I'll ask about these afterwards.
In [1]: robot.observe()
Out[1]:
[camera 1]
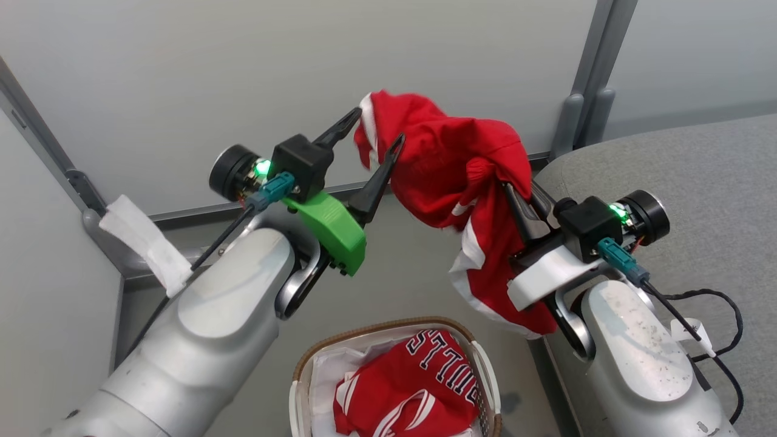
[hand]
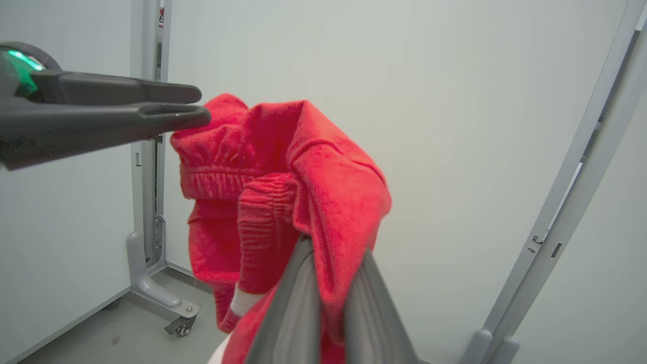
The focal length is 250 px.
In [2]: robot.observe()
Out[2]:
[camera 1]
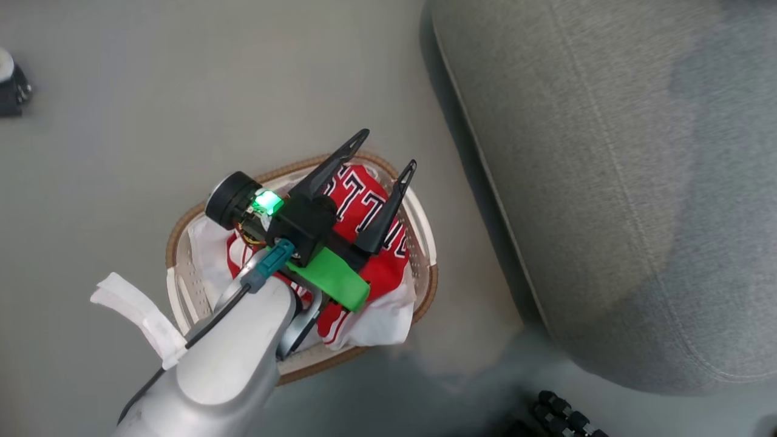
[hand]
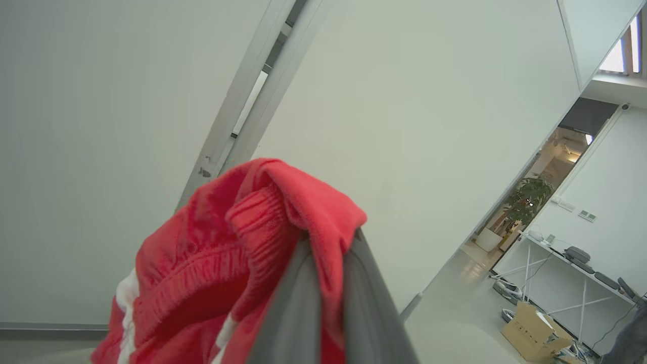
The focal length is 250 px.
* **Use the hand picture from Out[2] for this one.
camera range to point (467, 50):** 21.6 in
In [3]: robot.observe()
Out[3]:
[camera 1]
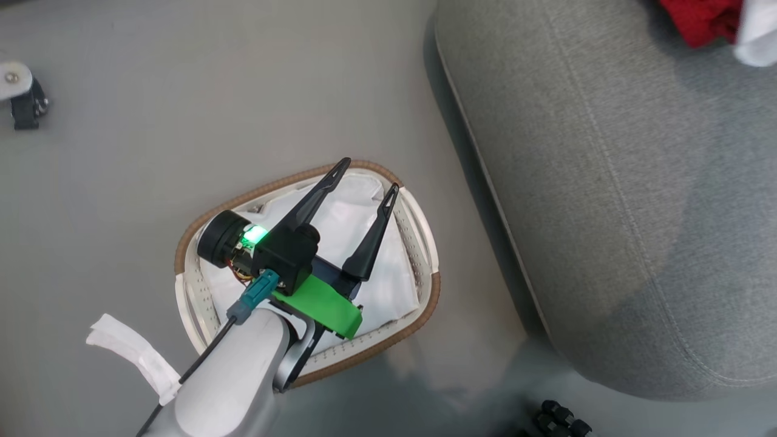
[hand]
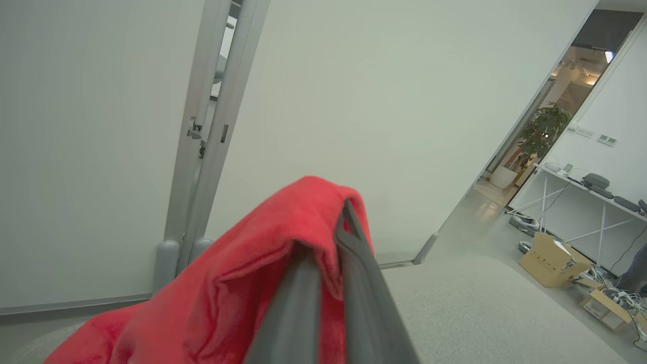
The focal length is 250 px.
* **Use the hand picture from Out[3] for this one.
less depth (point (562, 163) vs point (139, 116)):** point (139, 116)
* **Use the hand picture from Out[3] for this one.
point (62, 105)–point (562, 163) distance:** 161.4 in
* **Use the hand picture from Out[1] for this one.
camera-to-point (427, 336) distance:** 25.0 in
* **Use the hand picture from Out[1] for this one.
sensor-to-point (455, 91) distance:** 19.7 in
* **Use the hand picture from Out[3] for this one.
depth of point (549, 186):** 114.7 in
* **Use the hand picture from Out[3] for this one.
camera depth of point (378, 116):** 22.8 in
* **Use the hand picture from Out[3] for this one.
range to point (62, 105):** 12.6 in
